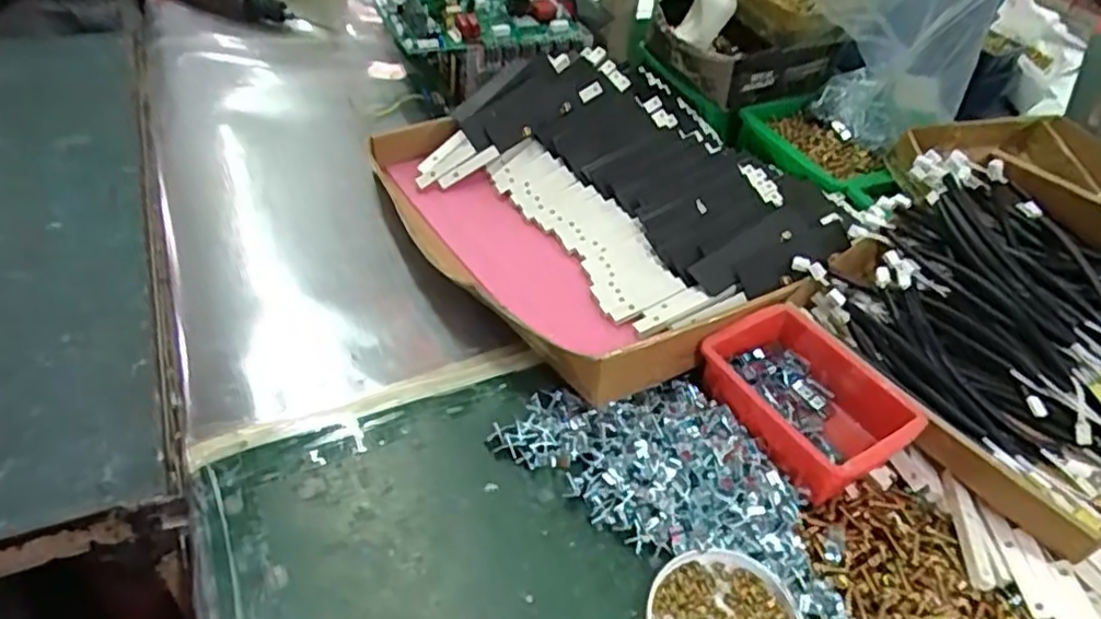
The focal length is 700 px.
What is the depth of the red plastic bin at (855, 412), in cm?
54.6
